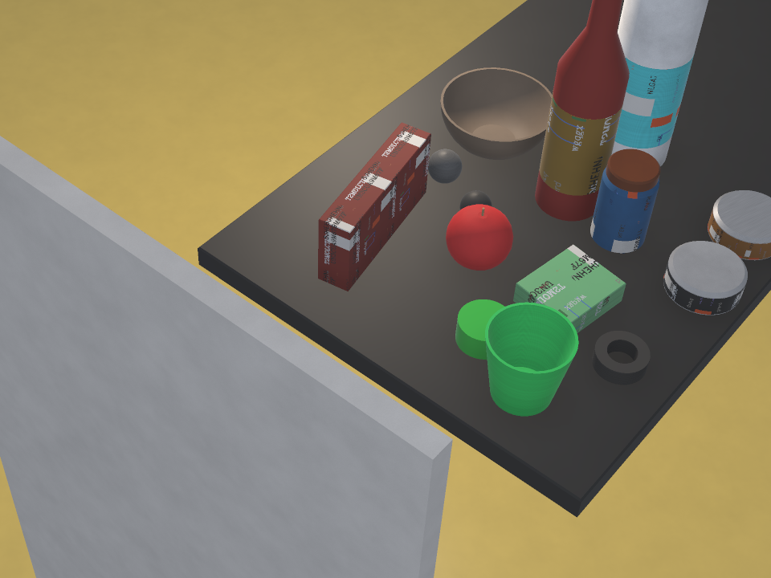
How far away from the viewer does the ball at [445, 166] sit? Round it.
Estimated at 5 feet.
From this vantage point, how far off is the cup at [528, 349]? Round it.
Maybe 4 feet.
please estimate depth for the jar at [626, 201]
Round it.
I'd estimate 5 feet.
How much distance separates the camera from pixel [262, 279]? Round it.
Estimated at 5 feet.
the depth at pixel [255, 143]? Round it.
That's 9 feet.
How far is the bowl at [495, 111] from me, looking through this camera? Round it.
5 feet, roughly.
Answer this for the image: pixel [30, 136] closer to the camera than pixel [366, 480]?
no
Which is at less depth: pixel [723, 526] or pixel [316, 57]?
Pixel [723, 526] is nearer.
